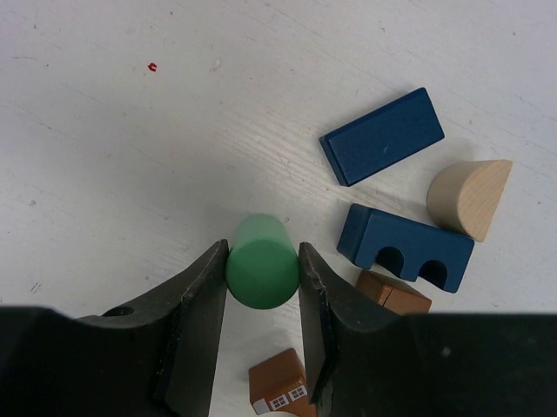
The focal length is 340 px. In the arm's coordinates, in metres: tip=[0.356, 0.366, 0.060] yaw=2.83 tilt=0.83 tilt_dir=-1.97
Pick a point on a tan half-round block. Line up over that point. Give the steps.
Tan half-round block: at (470, 198)
Spot straight below the gripper: (264, 251)
Gap right in the image: about 0.104 m
Gap up in the image: about 0.024 m
Image right, in the arm's axes = (cos(yaw), sin(yaw)) = (cos(2.83), sin(2.83)) = (-0.952, 0.307)
Image up, in the arm's axes = (-sin(yaw), cos(yaw)) = (-0.307, -0.952)
Move = gap right * image right + gap up * image up = 0.104 * (-0.952, 0.307) + 0.024 * (-0.307, -0.952) = (-0.106, 0.009) m
Target = tip + move = (0.356, 0.366) + (-0.106, 0.009) = (0.250, 0.375) m
Distance to move = sqrt((-0.106)^2 + 0.009^2) = 0.106 m
Lined up already (within 0.02 m)? 0.106 >= 0.02, so no
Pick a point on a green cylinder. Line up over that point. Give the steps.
Green cylinder: at (261, 271)
Spot straight below the gripper: (264, 251)
Gap right in the image: about -0.002 m
Gap up in the image: about -0.004 m
Image right, in the arm's axes = (cos(yaw), sin(yaw)) = (cos(2.83), sin(2.83)) = (-0.952, 0.307)
Image up, in the arm's axes = (-sin(yaw), cos(yaw)) = (-0.307, -0.952)
Move = gap right * image right + gap up * image up = -0.002 * (-0.952, 0.307) + (-0.004) * (-0.307, -0.952) = (0.003, 0.003) m
Target = tip + move = (0.356, 0.366) + (0.003, 0.003) = (0.359, 0.369) m
Distance to move = sqrt(0.003^2 + 0.003^2) = 0.004 m
Lined up already (within 0.02 m)? 0.004 < 0.02, so yes
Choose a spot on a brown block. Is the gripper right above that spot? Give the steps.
Brown block: at (392, 292)
Spot straight below the gripper: (264, 251)
Gap right in the image: about 0.065 m
Gap up in the image: about -0.023 m
Image right, in the arm's axes = (cos(yaw), sin(yaw)) = (cos(2.83), sin(2.83)) = (-0.952, 0.307)
Image up, in the arm's axes = (-sin(yaw), cos(yaw)) = (-0.307, -0.952)
Move = gap right * image right + gap up * image up = 0.065 * (-0.952, 0.307) + (-0.023) * (-0.307, -0.952) = (-0.055, 0.042) m
Target = tip + move = (0.356, 0.366) + (-0.055, 0.042) = (0.301, 0.408) m
Distance to move = sqrt((-0.055)^2 + 0.042^2) = 0.069 m
Lined up (within 0.02 m)? 0.069 >= 0.02, so no
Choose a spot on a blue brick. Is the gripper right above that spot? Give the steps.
Blue brick: at (381, 135)
Spot straight below the gripper: (264, 251)
Gap right in the image: about 0.062 m
Gap up in the image: about 0.056 m
Image right, in the arm's axes = (cos(yaw), sin(yaw)) = (cos(2.83), sin(2.83)) = (-0.952, 0.307)
Image up, in the arm's axes = (-sin(yaw), cos(yaw)) = (-0.307, -0.952)
Move = gap right * image right + gap up * image up = 0.062 * (-0.952, 0.307) + 0.056 * (-0.307, -0.952) = (-0.076, -0.034) m
Target = tip + move = (0.356, 0.366) + (-0.076, -0.034) = (0.280, 0.332) m
Distance to move = sqrt((-0.076)^2 + (-0.034)^2) = 0.083 m
Lined up (within 0.02 m)? 0.083 >= 0.02, so no
